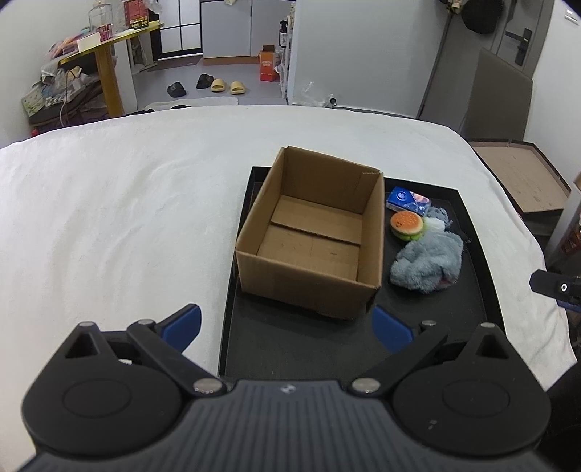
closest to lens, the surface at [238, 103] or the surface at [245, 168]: the surface at [245, 168]
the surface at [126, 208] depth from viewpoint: 444 millimetres
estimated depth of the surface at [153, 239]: 405 millimetres
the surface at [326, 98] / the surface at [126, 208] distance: 1536 millimetres
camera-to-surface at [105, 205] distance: 446 millimetres
